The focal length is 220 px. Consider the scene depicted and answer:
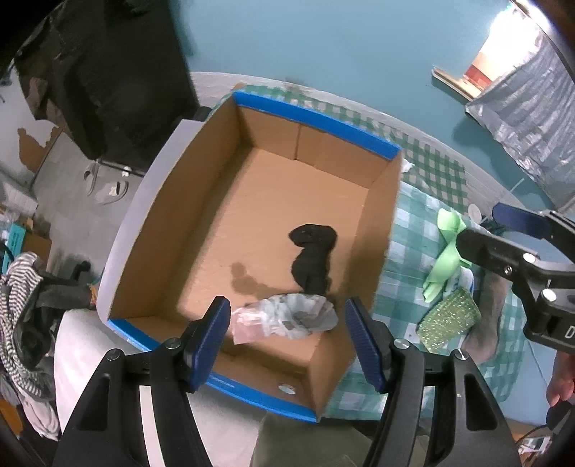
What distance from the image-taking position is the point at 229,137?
0.284m

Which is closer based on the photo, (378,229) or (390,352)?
(390,352)

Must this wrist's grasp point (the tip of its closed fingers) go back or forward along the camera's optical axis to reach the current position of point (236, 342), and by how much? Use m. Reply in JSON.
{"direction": "forward", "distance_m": 0.107}

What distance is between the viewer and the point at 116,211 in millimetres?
1017

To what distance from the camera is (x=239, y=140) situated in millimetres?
320

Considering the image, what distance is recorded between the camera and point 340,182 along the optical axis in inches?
12.92

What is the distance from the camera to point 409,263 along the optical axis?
305mm

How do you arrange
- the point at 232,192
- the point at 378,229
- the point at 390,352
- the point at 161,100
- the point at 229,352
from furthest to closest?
the point at 161,100, the point at 232,192, the point at 229,352, the point at 378,229, the point at 390,352

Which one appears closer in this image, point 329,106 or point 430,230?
point 430,230

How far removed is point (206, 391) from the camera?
501 millimetres

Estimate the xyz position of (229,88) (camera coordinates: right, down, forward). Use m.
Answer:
(-0.277, -0.747, 0.856)

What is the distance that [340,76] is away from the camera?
2.163 feet

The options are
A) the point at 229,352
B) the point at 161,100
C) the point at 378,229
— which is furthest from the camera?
the point at 161,100

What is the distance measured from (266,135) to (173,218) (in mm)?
177

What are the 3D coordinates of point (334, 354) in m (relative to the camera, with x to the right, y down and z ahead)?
(0.049, 0.114, 0.200)

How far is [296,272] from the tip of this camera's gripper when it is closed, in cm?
13.8

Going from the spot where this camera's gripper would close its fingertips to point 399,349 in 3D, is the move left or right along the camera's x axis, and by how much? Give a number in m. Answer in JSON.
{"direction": "right", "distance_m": 0.044}

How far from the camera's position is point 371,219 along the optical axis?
262 mm

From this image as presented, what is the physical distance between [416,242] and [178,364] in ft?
1.171

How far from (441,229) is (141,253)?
44.0cm

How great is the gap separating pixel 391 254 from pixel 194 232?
0.959 ft

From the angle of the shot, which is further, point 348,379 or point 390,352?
point 348,379

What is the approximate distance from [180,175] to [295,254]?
7.01 inches

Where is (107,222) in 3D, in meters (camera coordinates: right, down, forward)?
(-1.072, -0.118, 0.997)

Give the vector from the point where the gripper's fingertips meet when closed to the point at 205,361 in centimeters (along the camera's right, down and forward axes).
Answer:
(-3.3, 1.4, -5.4)

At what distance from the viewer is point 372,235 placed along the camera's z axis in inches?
9.29

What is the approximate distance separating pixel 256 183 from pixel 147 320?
0.245m
